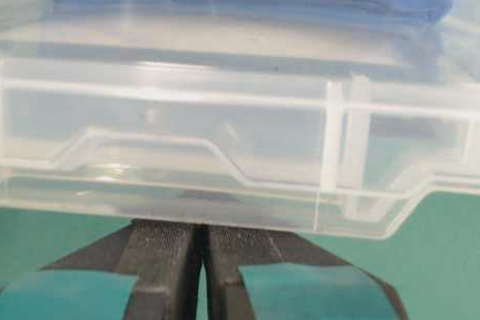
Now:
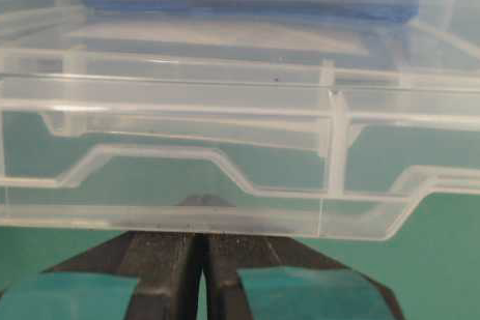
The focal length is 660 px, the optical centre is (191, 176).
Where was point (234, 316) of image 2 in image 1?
on the gripper
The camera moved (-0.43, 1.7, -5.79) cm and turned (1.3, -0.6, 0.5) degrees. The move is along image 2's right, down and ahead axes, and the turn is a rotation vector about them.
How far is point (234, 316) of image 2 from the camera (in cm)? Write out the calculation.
Same point in image 1: it moves with the camera, so can't triangulate
Depth by eye ≈ 7.9 cm
